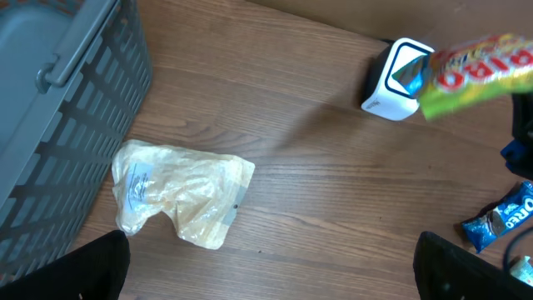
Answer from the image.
[request] Tell me how far the end effector's fingertips are from the grey plastic basket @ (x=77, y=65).
[reply] The gap is 19.1 cm.
